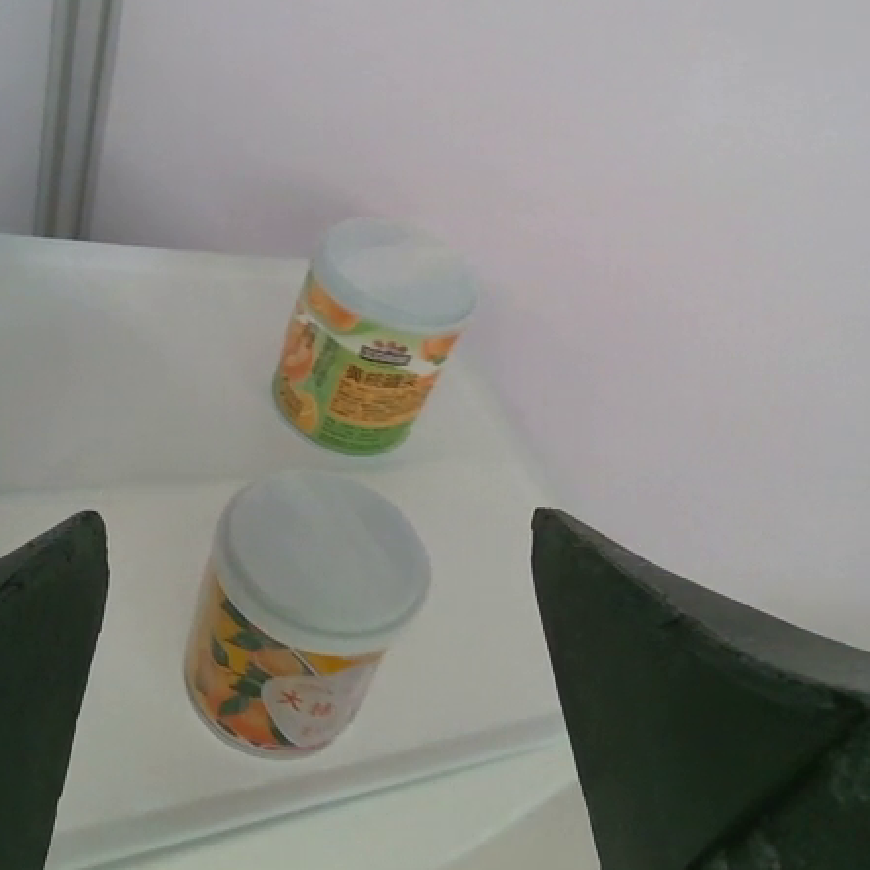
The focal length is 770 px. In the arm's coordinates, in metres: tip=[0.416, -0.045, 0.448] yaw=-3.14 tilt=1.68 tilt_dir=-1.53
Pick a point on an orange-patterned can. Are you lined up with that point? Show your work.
Orange-patterned can: at (316, 575)
Spot straight below the gripper: (175, 789)
Offset right in the picture ≈ 0.020 m
Offset up in the picture ≈ 0.037 m
Picture right, in the arm's axes = (cos(yaw), sin(yaw)) = (cos(-3.14), sin(-3.14)) = (-1.000, -0.002)
Picture up, in the arm's axes = (-sin(yaw), cos(yaw)) = (0.002, -1.000)
Move = offset right · picture right + offset up · picture up = 0.020 · (-1.000, -0.002) + 0.037 · (0.002, -1.000) = (-0.020, -0.037) m
Goal = tip + move = (0.416, -0.045) + (-0.020, -0.037) = (0.396, -0.082) m
Distance to move = √((-0.020)² + (-0.037)²) = 0.042 m
Lined up (within 0.02 m)? 0.042 ≥ 0.02, so no
